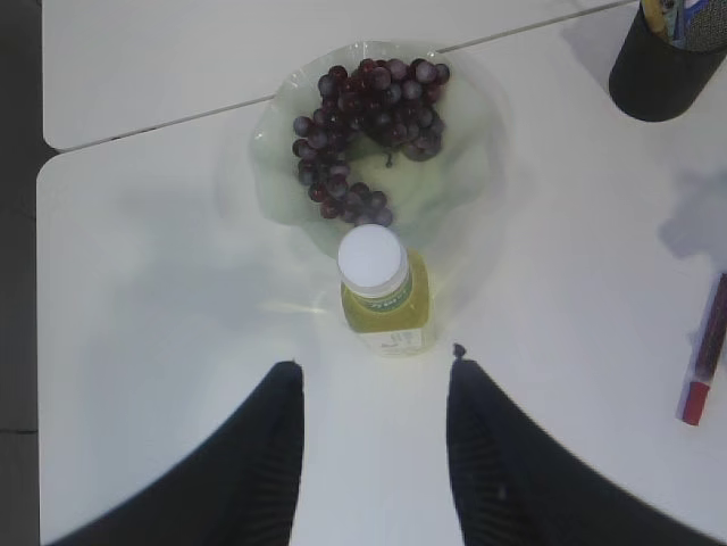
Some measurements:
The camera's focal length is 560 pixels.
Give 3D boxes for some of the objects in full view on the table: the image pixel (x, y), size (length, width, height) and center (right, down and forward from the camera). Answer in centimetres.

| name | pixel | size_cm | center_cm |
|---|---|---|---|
| bottle with white cap | [385, 289] | [5.7, 5.1, 20.6] | [2.0, 2.6, 40.9] |

